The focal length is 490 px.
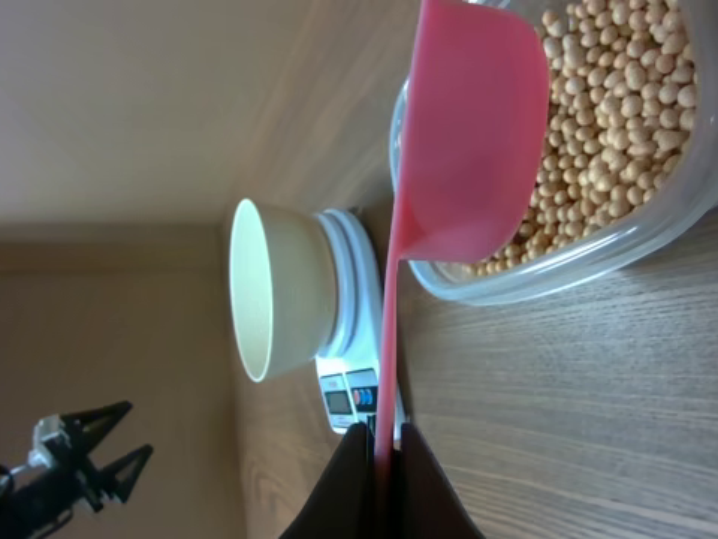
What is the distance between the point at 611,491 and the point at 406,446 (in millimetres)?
199

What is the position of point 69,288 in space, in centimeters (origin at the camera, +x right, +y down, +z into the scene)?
(-63.0, 4.1, 108.8)

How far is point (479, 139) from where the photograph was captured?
4.71 inches

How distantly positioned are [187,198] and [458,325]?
880 millimetres

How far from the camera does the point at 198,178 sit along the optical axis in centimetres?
99.0

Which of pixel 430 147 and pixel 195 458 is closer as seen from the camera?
pixel 430 147

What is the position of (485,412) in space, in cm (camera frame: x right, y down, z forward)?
(8.2, 9.2, 30.9)

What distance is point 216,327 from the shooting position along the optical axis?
3.934 ft

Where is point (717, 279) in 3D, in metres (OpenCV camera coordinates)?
(0.137, 0.004, 0.177)

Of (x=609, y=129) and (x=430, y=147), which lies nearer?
(x=430, y=147)

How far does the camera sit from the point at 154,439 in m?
1.09

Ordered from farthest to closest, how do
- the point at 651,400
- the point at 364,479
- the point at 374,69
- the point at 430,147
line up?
the point at 374,69, the point at 651,400, the point at 430,147, the point at 364,479

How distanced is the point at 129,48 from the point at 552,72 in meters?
0.58

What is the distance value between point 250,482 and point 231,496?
12.3cm

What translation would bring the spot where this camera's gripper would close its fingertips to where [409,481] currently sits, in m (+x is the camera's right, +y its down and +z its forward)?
(0.002, -0.005, -0.026)

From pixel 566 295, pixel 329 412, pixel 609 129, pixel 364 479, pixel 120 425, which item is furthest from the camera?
pixel 120 425

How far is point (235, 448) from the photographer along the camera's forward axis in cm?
115.3

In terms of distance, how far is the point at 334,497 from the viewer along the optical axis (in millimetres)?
65

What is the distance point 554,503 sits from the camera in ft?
0.85

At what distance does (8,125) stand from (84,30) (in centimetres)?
25.0

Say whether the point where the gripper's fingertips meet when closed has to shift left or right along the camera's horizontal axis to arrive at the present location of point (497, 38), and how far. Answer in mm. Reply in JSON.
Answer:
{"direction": "right", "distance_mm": 31}

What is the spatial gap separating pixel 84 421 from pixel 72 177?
46.9 cm

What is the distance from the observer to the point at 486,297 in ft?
0.66

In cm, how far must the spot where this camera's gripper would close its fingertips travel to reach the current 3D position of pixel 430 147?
7.0

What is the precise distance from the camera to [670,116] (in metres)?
0.16

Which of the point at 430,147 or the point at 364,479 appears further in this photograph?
the point at 430,147

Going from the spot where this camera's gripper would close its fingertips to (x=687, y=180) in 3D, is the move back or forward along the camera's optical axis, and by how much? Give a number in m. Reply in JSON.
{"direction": "forward", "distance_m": 0.025}
